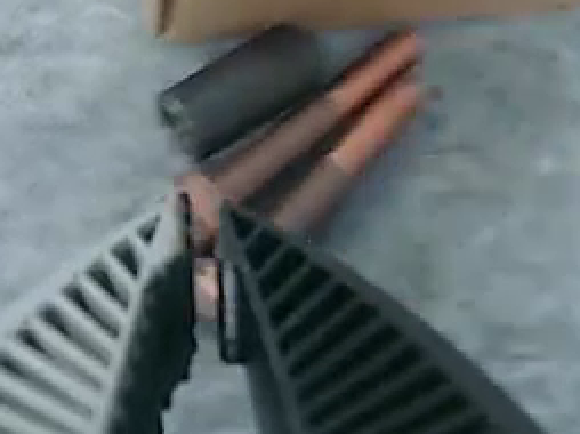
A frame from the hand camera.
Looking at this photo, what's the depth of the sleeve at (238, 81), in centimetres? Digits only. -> 22.7
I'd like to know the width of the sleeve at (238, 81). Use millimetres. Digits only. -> 18
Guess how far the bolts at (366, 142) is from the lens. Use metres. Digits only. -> 0.229
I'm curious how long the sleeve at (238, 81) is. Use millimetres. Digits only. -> 40
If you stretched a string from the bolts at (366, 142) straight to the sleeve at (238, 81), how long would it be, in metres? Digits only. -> 0.031
